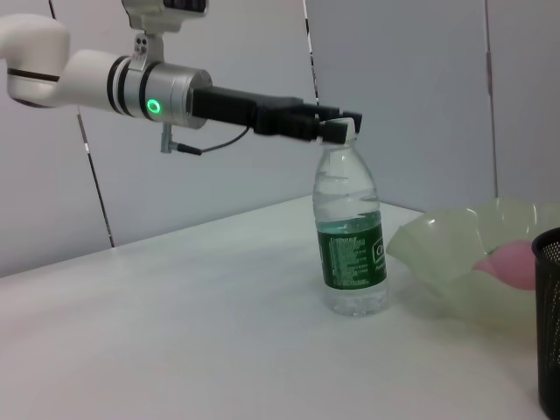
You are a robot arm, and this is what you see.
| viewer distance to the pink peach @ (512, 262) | 434 mm. |
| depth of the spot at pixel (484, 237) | 559 mm. |
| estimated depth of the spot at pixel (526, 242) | 456 mm. |
